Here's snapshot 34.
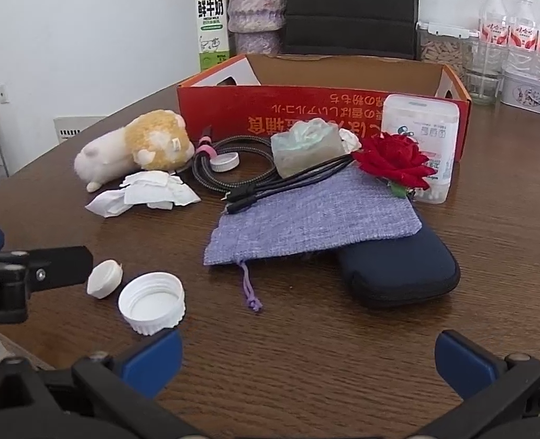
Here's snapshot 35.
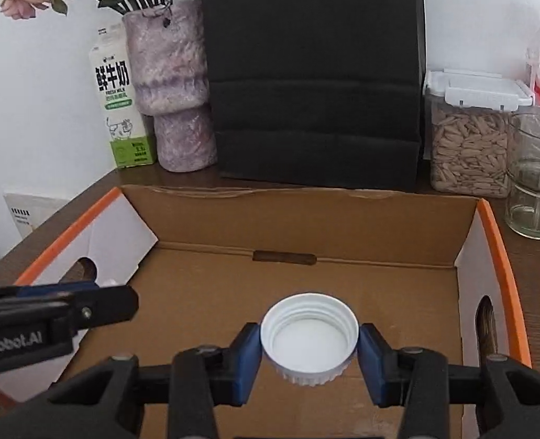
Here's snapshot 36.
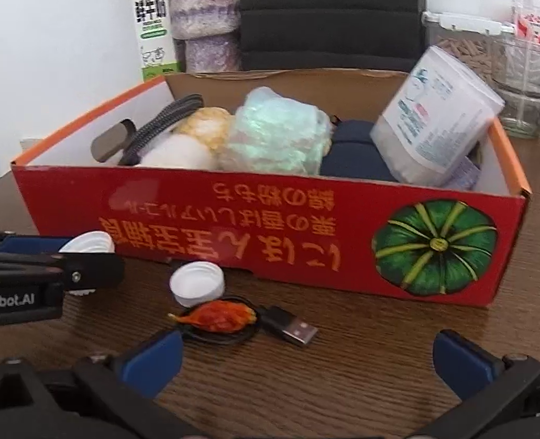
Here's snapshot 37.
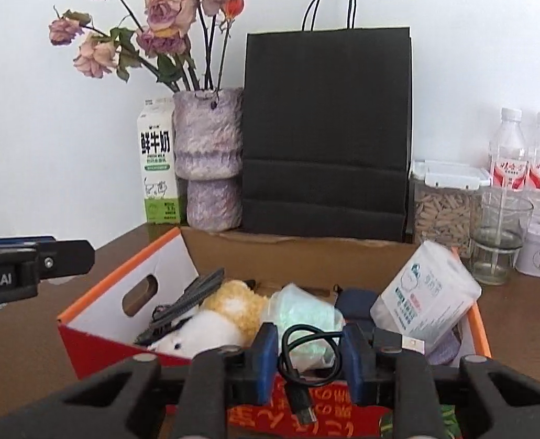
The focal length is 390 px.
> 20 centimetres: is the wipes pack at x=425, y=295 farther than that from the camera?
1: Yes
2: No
1
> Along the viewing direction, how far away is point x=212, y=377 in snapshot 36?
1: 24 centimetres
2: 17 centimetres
2
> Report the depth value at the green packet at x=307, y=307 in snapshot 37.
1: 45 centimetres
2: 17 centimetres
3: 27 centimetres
3
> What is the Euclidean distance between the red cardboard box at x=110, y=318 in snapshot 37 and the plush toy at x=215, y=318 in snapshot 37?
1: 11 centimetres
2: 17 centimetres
1
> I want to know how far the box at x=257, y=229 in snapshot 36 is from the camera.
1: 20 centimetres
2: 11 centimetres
1
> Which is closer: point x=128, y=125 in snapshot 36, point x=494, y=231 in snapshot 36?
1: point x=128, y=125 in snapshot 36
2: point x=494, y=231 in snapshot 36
2
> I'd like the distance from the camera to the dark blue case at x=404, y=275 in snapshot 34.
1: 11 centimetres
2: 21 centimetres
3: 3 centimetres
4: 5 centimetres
2
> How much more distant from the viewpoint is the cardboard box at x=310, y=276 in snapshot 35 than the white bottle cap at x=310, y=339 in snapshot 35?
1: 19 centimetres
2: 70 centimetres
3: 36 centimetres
1
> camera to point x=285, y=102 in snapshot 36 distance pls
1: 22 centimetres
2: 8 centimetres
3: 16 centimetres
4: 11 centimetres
1
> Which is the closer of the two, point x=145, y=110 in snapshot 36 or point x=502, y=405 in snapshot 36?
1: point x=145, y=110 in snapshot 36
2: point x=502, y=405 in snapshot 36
2
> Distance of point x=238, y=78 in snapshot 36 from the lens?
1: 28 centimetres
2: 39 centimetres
2
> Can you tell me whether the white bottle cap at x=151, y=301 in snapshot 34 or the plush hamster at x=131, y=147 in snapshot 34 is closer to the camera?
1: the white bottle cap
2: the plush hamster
1
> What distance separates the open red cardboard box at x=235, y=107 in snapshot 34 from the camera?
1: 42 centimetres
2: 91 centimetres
1
